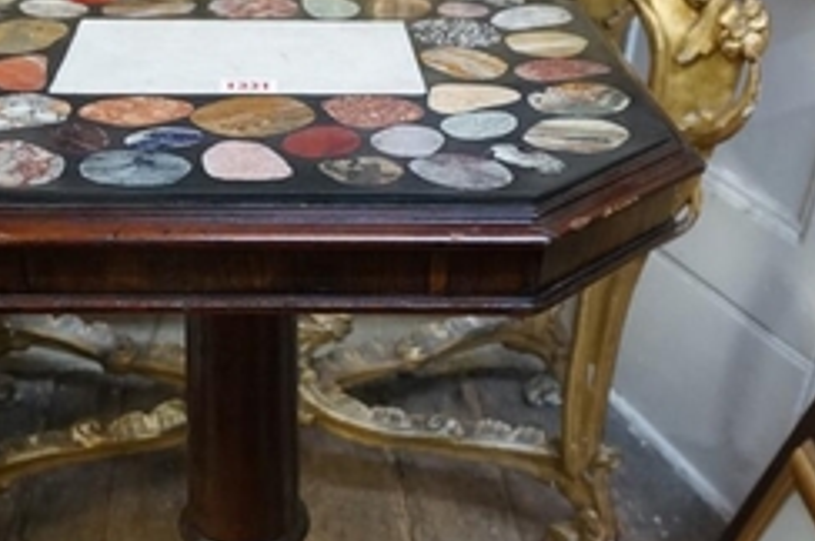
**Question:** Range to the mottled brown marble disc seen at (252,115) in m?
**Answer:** about 1.102 m

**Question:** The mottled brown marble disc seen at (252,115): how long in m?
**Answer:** about 0.085 m

